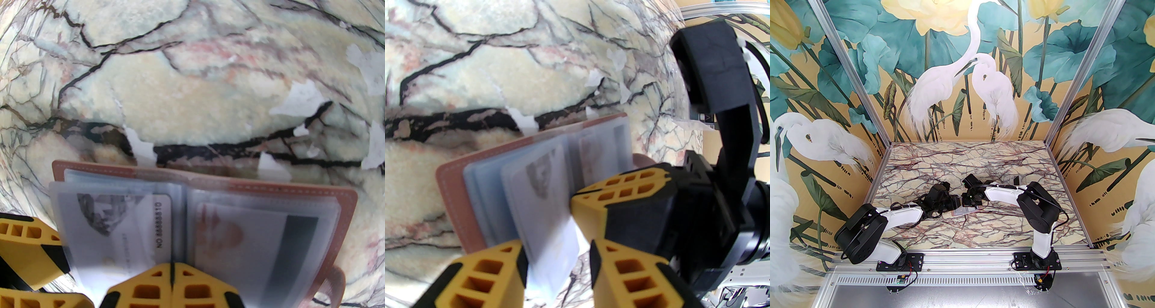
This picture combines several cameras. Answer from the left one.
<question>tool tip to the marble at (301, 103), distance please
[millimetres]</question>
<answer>89 mm</answer>
